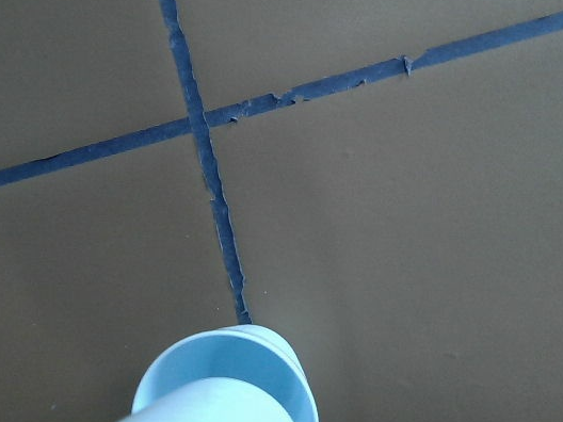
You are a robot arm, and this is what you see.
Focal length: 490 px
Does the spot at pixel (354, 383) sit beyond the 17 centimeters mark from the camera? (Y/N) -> Y
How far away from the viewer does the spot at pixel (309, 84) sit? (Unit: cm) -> 29.0 centimeters
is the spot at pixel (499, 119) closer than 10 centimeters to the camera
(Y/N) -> N
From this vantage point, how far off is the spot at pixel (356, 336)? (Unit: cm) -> 27.9 centimeters
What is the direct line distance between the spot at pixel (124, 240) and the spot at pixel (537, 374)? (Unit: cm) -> 24.5 centimeters
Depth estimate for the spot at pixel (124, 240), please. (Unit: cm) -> 29.1 centimeters
